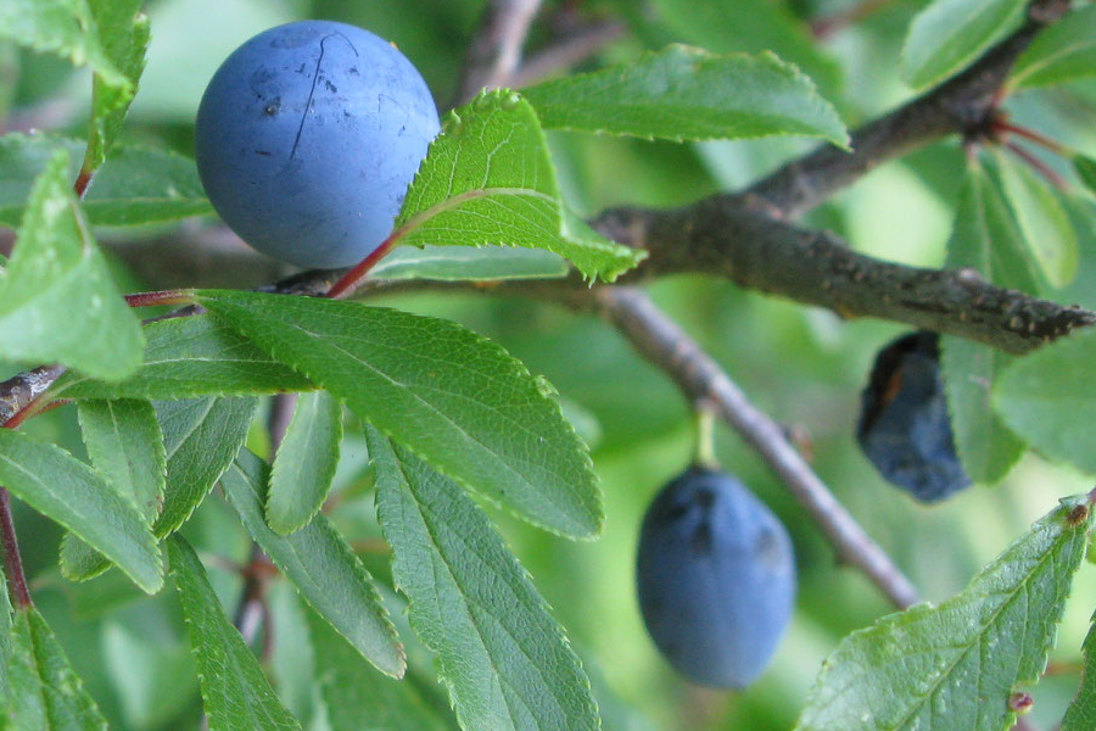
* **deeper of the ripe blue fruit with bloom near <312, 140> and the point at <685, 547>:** the point at <685, 547>
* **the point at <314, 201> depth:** 10.1 cm
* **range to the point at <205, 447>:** 10.1 cm
